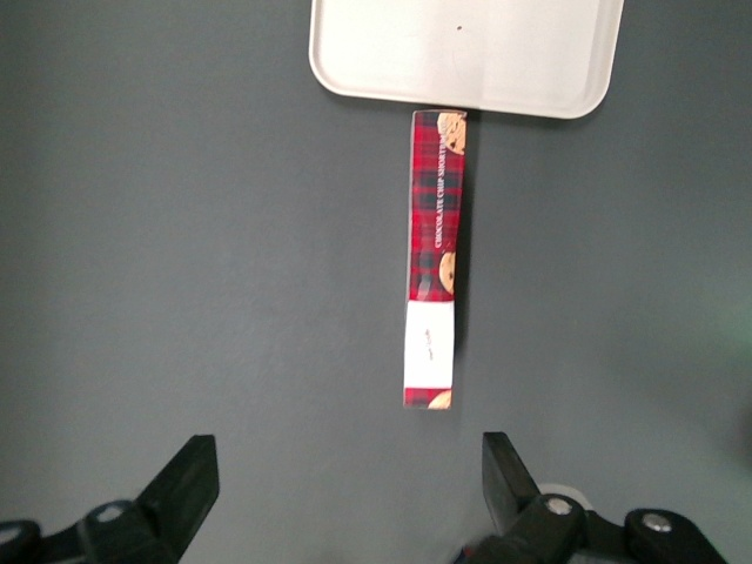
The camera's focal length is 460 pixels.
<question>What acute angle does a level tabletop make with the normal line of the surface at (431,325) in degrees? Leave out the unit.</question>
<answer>87</answer>
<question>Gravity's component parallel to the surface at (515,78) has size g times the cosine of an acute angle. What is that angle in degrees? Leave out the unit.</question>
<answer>89</answer>
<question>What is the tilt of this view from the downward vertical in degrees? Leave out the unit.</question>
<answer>10</answer>
